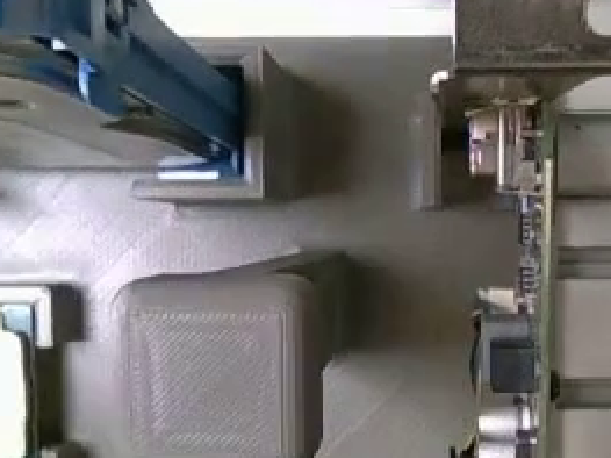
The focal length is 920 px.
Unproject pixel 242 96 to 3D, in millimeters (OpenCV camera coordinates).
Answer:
(-15, -33, 236)

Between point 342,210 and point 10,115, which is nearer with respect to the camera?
point 10,115

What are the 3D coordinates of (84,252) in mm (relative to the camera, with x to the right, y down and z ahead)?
(-64, 7, 280)

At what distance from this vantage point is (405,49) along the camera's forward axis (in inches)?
10.58

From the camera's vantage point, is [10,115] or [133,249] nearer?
[10,115]

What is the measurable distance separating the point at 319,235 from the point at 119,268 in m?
0.06

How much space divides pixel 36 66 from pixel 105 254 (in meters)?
0.14

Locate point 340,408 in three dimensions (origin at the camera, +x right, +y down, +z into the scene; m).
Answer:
(0.011, 0.053, 0.269)

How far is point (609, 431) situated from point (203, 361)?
0.18m

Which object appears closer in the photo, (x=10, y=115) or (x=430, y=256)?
(x=10, y=115)

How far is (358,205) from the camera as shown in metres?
0.27

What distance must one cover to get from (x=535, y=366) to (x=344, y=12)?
0.534 ft

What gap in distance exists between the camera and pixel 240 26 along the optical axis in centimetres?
28.2

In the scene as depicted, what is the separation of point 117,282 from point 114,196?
2.5 centimetres

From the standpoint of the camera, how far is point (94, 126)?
18.7 cm

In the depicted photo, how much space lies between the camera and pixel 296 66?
10.72 inches

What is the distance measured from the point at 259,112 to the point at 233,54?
16 millimetres

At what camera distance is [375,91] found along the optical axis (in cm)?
26.9

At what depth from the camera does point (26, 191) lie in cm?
28.3

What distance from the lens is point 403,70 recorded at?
26.8cm

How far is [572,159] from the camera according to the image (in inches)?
10.53
